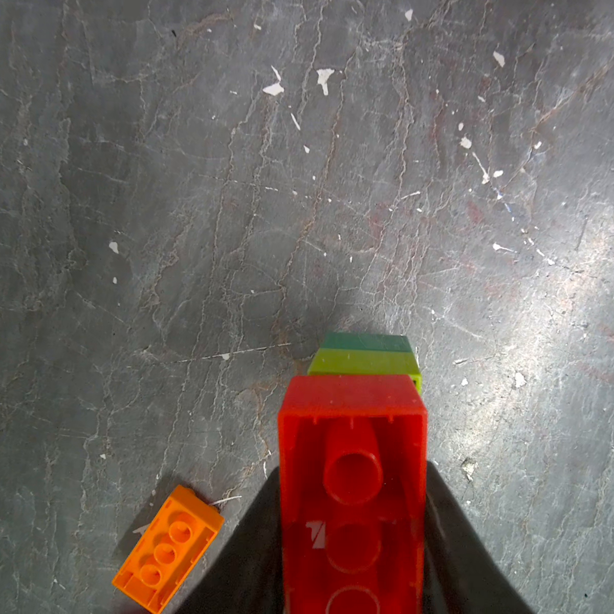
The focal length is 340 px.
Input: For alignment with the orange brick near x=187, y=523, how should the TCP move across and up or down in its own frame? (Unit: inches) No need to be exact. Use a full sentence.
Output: Aligning the claw with the orange brick near x=187, y=523 in gripper coordinates takes 3 in to the left and 4 in down.
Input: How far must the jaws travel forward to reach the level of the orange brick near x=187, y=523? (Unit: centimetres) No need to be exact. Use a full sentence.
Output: Counting only the direction the gripper points, the orange brick near x=187, y=523 is ahead of the jaw tips by 5 cm.
